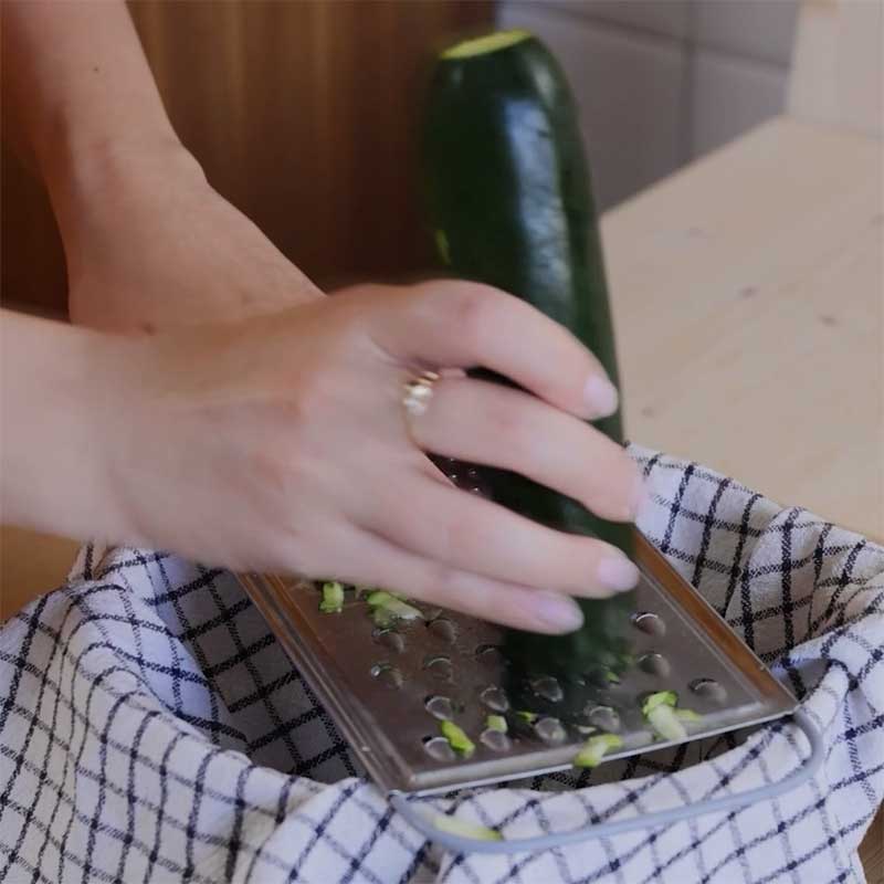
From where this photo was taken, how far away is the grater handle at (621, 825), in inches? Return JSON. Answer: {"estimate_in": 24}
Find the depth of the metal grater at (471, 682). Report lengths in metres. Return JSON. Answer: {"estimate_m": 0.66}
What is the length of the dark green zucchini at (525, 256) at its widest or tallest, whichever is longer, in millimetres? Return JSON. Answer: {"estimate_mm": 177}
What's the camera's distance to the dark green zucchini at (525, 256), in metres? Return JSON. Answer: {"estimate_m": 0.61}
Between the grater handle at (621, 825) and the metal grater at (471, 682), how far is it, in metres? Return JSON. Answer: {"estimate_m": 0.08}
